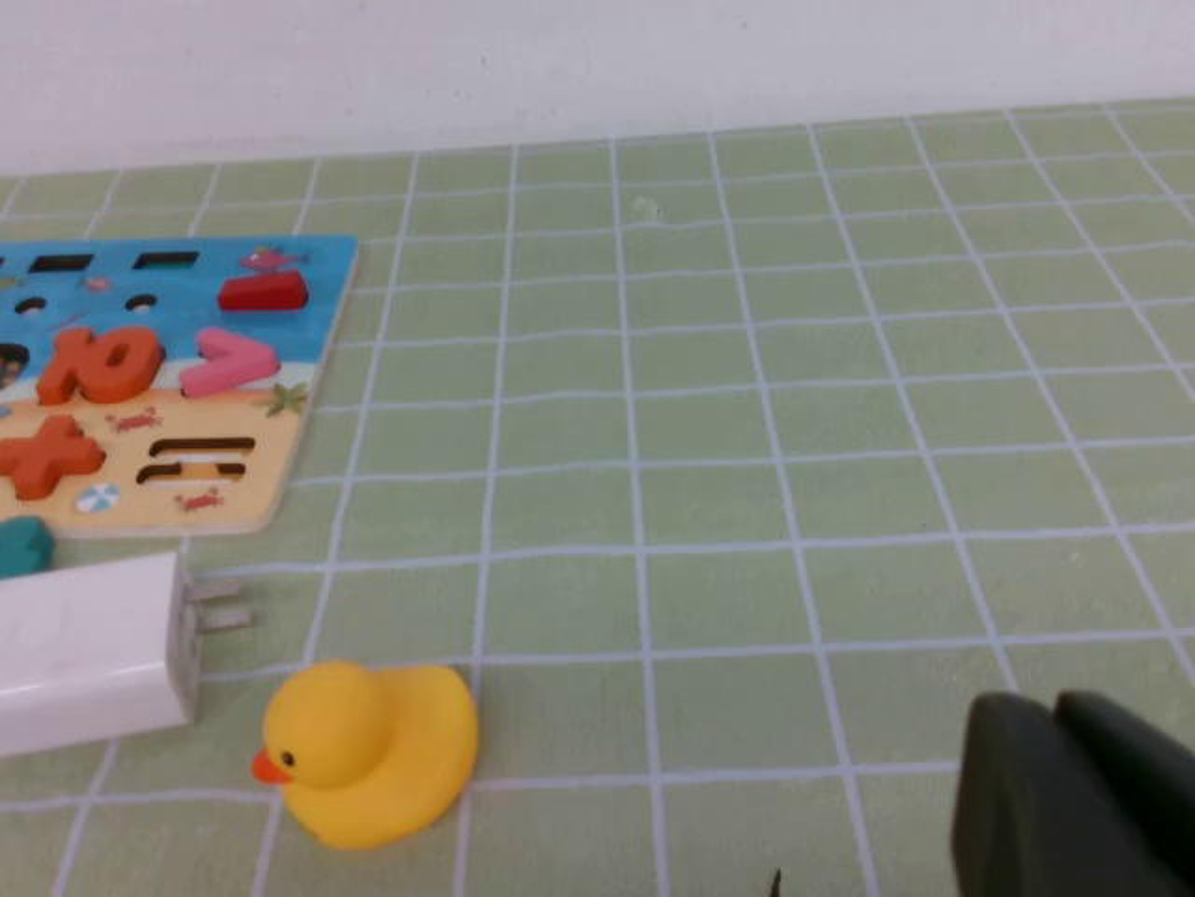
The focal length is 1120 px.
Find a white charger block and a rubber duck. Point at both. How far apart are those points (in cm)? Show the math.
White charger block: at (92, 651), depth ≈ 26.6 cm
Rubber duck: at (370, 754), depth ≈ 24.3 cm
Gap in the image plane ≈ 7.1 cm
Depth gap = 26.6 - 24.3 = 2.3 cm
Straight-line distance = √(gap in the image plane² + depth gap²) = √(7.1² + 2.3²) = 7.5 cm
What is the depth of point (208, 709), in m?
0.281
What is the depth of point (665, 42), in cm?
45.5
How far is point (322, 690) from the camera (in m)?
0.246
